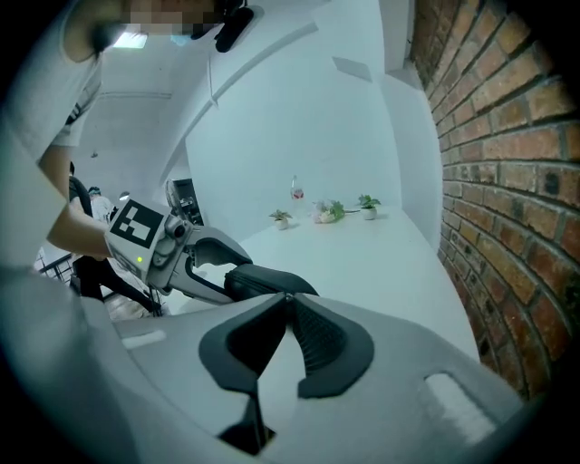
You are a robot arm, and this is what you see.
> Need the farther of the surface at x=207, y=294 and the surface at x=345, y=247 from the camera.
the surface at x=345, y=247
> Which of these two is further from the camera: the surface at x=356, y=155, the surface at x=192, y=156?
the surface at x=192, y=156
> Find the difference in distance from the camera, the surface at x=200, y=198 versus the surface at x=294, y=164. (in cm)
91.1 centimetres
> Estimate the camera's range to the surface at x=164, y=216. (in cm)
14.4 centimetres
